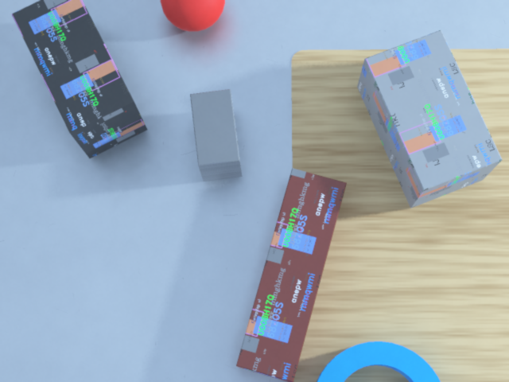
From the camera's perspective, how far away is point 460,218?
820 millimetres

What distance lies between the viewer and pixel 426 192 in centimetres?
76.6

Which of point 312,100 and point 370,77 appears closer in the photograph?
point 370,77

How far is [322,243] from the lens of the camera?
0.779 metres

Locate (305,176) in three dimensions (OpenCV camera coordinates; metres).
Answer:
(0.045, -0.013, 0.792)

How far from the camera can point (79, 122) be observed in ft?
2.492

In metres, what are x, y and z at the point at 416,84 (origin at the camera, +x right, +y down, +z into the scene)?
(0.140, -0.092, 0.772)

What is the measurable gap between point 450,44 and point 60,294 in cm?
43.6

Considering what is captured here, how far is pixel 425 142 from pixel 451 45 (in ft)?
0.477

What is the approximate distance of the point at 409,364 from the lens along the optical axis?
76.8cm

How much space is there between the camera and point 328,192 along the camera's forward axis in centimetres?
78.9

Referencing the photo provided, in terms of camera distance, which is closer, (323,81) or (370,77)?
(370,77)

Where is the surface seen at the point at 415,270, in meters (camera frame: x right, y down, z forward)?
(0.146, 0.072, 0.810)

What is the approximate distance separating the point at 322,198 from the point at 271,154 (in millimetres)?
78

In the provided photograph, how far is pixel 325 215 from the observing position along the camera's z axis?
0.784 metres

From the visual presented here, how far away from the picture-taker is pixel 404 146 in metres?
0.760

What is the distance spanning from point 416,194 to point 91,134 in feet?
0.949

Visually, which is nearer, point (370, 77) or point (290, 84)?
point (370, 77)

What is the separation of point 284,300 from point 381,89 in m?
0.200

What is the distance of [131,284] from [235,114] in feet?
0.611

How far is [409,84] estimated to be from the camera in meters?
0.772
